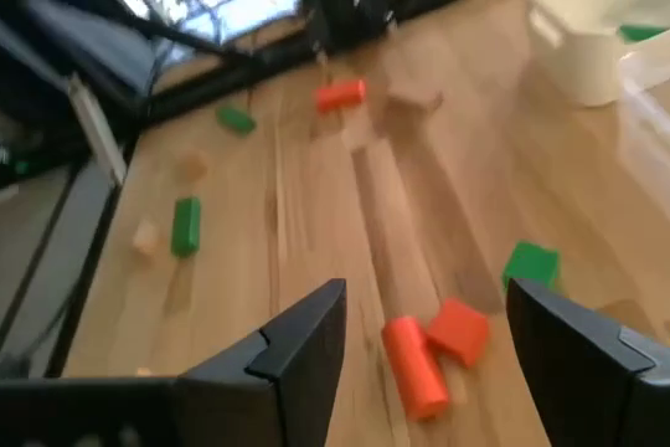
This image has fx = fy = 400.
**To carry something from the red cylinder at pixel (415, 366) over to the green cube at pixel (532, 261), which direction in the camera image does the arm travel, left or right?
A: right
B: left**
A

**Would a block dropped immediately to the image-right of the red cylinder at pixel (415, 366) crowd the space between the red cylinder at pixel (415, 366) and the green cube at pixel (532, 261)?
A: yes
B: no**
A

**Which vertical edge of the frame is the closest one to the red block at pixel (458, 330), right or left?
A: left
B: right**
B

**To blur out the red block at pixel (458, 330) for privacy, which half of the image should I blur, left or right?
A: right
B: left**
A

